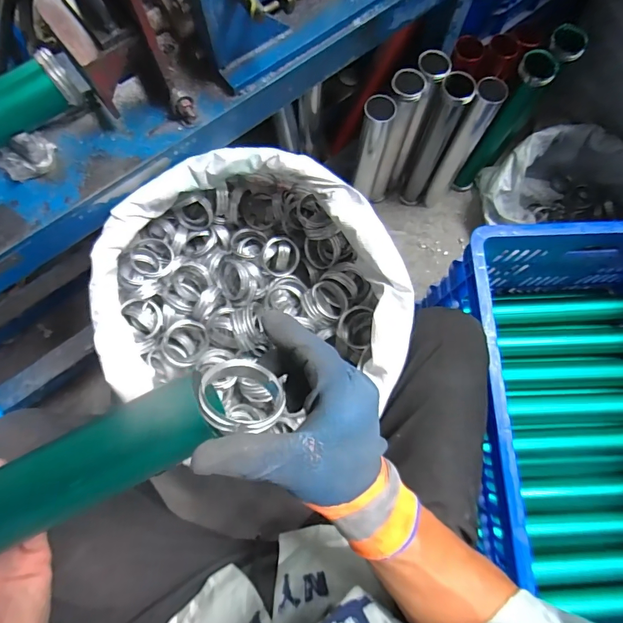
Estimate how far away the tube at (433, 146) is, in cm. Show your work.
Edge pixels: (467, 73), (402, 202)
Actual size: about 31.6 cm
Apparent size = sqrt((467 - 402)^2 + (202 - 73)^2) = 144 px
Focal length: about 400 px
Depth = focal length * actual size / apparent size = 400 * 31.6 / 144 = 87.8 cm
